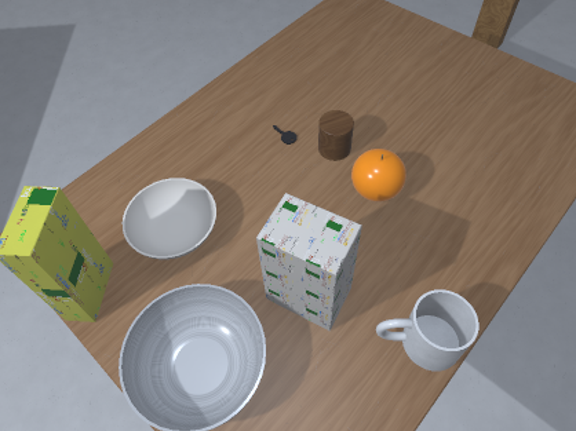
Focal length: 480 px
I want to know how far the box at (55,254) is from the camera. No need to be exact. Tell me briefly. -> 52 cm, roughly.
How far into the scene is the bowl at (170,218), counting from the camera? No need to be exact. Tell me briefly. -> Close to 71 cm.
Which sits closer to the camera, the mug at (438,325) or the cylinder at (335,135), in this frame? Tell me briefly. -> Going with the mug.
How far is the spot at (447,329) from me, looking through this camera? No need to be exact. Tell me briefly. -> 61 cm.
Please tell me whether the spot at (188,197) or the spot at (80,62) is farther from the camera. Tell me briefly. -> The farther one is the spot at (80,62).
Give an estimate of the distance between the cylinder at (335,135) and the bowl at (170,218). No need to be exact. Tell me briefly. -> roughly 27 cm
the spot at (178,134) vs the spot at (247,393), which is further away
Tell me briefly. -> The spot at (178,134) lies farther out.
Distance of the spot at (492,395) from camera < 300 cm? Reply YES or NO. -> YES
